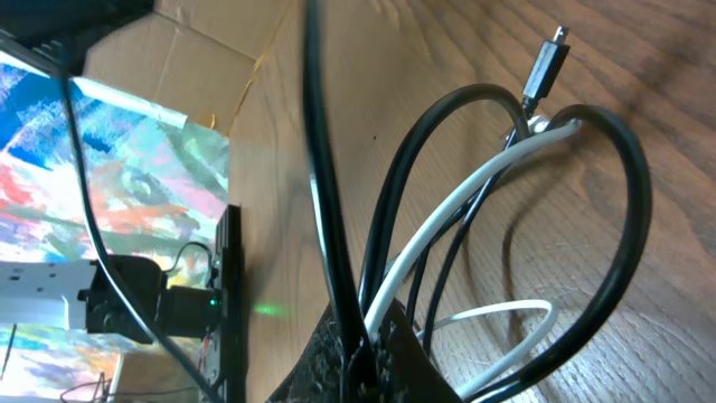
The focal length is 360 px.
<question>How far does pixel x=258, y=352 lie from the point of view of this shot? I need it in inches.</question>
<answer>15.8 inches</answer>
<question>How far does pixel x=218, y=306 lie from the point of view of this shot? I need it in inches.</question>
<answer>18.7 inches</answer>
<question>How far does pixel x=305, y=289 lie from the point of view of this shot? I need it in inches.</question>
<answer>13.8 inches</answer>
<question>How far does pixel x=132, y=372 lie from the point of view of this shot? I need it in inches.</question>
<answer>50.3 inches</answer>
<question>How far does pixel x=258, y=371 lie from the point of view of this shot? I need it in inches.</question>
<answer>15.2 inches</answer>
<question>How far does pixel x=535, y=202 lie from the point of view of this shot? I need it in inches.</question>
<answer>7.0 inches</answer>
